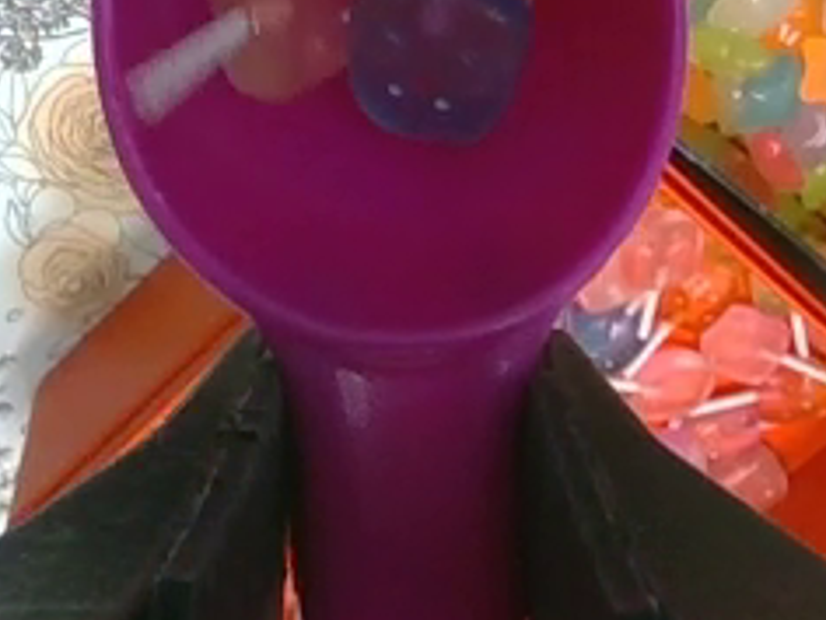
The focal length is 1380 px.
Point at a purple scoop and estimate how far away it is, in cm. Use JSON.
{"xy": [404, 274], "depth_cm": 13.1}
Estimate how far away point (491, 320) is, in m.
0.12
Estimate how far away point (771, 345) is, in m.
0.37
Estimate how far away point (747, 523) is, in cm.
9.1
